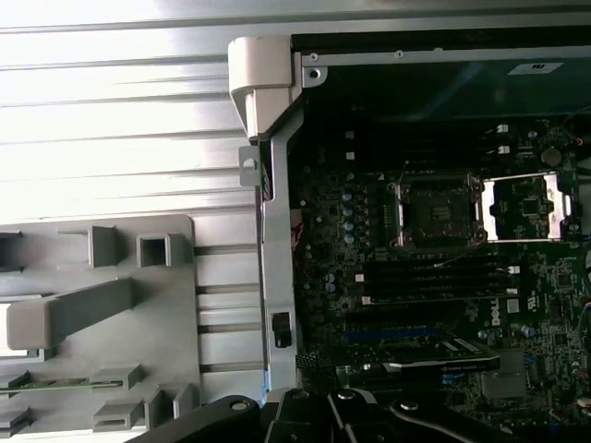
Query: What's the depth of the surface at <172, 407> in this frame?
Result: 35.6 cm from the camera.
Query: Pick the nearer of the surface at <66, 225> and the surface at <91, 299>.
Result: Should be the surface at <91, 299>.
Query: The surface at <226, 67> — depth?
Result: That's 38.0 cm.
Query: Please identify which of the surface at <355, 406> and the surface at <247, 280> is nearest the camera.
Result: I'd say the surface at <355, 406>.
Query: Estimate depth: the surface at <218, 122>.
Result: Somewhere near 37.7 cm.
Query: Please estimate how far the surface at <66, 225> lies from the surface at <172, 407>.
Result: Approximately 21.0 cm.
